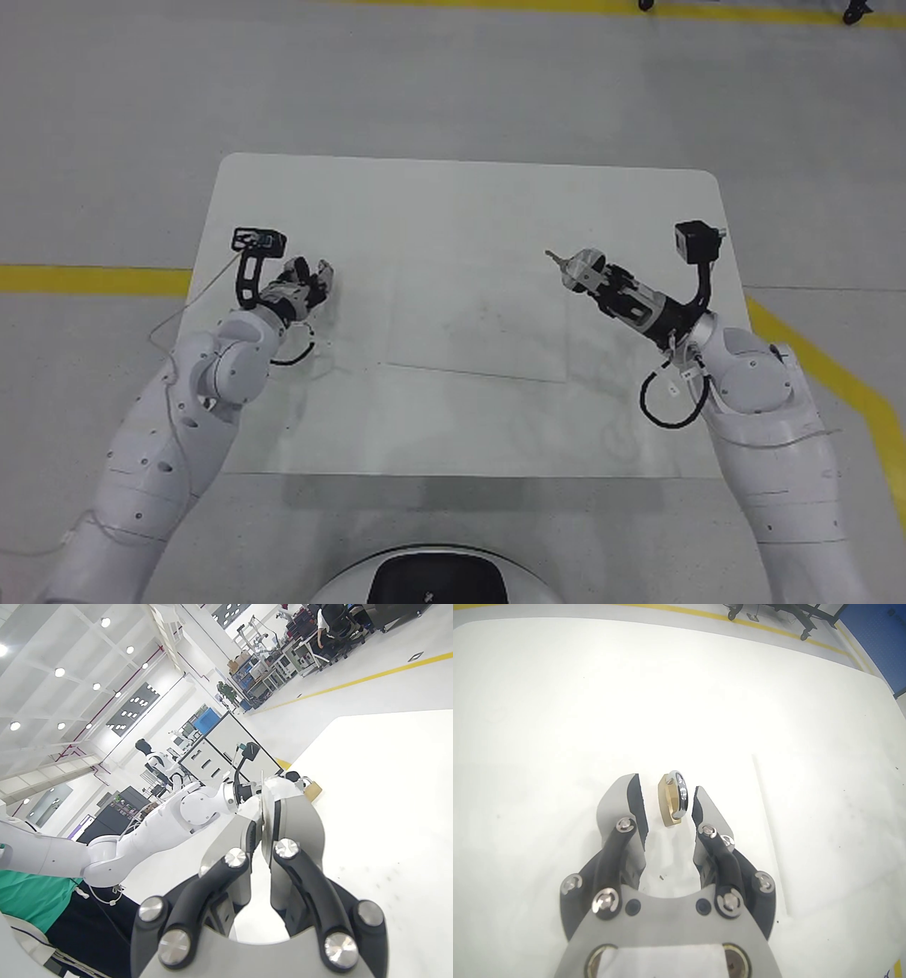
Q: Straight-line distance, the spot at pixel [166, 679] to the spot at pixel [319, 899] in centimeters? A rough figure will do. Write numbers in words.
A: Seven hundred sixty-seven centimetres
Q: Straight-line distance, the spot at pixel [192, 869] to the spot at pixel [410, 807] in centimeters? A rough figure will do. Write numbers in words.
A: Two hundred eighty-six centimetres
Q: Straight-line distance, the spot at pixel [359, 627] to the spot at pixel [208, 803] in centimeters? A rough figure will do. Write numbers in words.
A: Five hundred twenty-three centimetres
